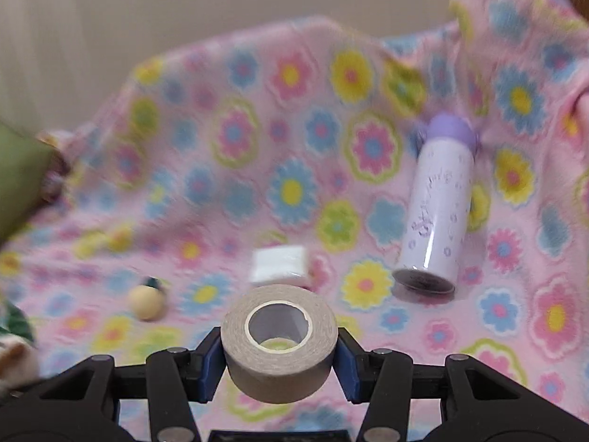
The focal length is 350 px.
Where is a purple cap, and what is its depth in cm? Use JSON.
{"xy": [450, 129], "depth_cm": 32.8}
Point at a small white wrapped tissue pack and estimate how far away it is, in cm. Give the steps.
Pixel: (279, 265)
Endpoints: (250, 265), (310, 266)
Apparent span = √((310 − 250)² + (266 − 265)²) = 60 px
Physical span ≈ 6.4 cm
Depth = focal length × physical span / apparent span = 350 × 6.4 / 60 = 37.3 cm
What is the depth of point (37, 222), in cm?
51.4
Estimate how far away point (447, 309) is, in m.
0.296
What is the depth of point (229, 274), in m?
0.418
